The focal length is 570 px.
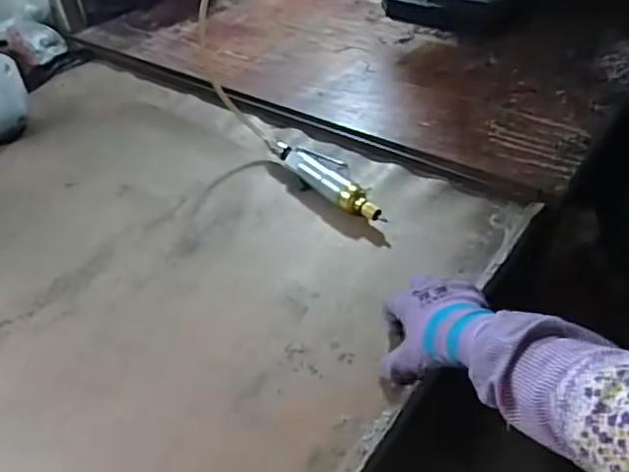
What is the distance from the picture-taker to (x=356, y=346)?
626 mm

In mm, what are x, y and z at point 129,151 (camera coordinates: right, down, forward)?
(-304, -139, 940)

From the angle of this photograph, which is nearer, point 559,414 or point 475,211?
point 559,414

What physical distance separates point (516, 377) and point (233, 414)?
0.944ft

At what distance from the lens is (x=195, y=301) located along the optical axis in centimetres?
69.3

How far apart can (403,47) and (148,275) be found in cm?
70.4

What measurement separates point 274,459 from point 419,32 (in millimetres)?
943

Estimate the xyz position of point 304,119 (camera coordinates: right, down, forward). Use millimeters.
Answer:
(-16, -195, 958)

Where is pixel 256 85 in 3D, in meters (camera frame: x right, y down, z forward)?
(-0.109, -0.282, 1.068)

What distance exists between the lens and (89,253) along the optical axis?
31.47 inches

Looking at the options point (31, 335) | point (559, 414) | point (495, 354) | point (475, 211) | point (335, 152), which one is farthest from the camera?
point (335, 152)

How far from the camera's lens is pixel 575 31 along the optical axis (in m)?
1.046

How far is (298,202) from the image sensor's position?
0.812 metres

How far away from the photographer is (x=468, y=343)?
463 millimetres

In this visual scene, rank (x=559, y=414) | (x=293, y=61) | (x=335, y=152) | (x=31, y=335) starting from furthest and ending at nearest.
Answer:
(x=293, y=61)
(x=335, y=152)
(x=31, y=335)
(x=559, y=414)

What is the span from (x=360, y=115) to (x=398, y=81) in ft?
0.475

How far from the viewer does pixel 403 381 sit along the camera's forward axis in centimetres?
58.1

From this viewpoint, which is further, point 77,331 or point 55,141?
point 55,141

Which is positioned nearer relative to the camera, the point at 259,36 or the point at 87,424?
the point at 87,424

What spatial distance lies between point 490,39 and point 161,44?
686 mm

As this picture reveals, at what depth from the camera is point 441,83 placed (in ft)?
3.325

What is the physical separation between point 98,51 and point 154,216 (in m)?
0.579

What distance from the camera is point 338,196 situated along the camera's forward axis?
2.540 ft
